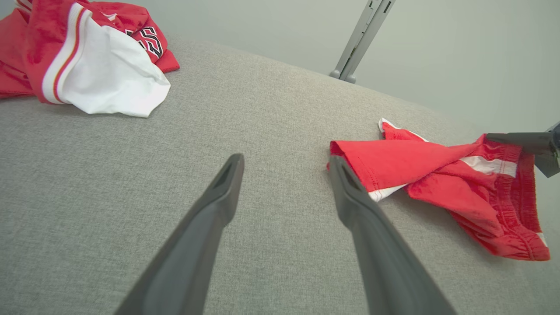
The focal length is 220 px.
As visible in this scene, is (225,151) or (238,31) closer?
(225,151)

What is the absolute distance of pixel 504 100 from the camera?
867 millimetres

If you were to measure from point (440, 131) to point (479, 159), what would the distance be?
0.14 meters

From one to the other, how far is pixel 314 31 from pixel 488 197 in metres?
0.67

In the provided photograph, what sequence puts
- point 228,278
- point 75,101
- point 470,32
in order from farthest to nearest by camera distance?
point 470,32 > point 75,101 > point 228,278

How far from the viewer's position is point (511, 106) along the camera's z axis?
88.2 centimetres

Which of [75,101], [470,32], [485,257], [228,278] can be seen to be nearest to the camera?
[228,278]

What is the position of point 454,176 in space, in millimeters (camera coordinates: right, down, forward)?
(216, 32, 258)

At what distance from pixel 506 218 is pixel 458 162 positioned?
91 millimetres

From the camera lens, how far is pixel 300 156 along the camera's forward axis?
26.1cm

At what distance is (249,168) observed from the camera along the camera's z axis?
231 millimetres

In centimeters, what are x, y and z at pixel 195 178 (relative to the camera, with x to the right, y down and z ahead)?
(-8.1, 2.7, 20.7)

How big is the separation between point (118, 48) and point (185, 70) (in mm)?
89

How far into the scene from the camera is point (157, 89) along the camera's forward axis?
0.26 meters

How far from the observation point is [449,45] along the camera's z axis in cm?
72.9

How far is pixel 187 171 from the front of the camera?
209 mm

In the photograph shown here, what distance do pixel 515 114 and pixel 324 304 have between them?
4.266 ft

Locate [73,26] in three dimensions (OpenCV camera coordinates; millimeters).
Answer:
(-204, -124, 198)

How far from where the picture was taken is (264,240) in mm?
192

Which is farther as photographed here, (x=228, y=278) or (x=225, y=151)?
(x=225, y=151)

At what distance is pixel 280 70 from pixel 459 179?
325 millimetres

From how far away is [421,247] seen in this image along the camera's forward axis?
23.1cm

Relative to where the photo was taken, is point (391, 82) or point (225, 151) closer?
point (225, 151)
